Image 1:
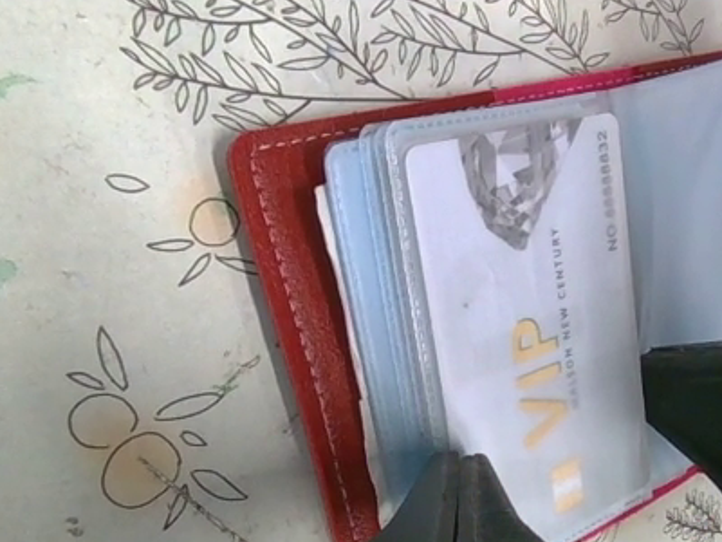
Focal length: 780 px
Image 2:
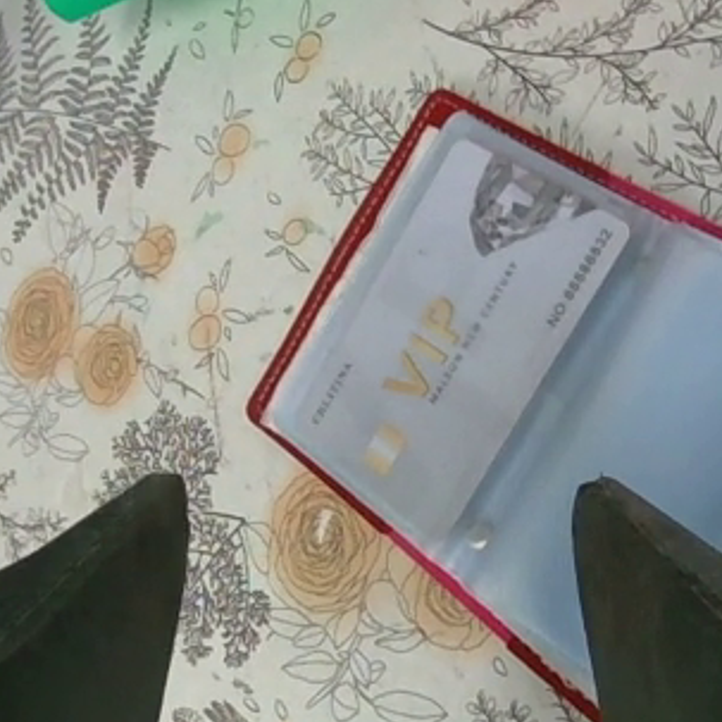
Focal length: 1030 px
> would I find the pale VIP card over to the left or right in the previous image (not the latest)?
right
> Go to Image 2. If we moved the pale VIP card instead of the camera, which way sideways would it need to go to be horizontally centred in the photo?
left
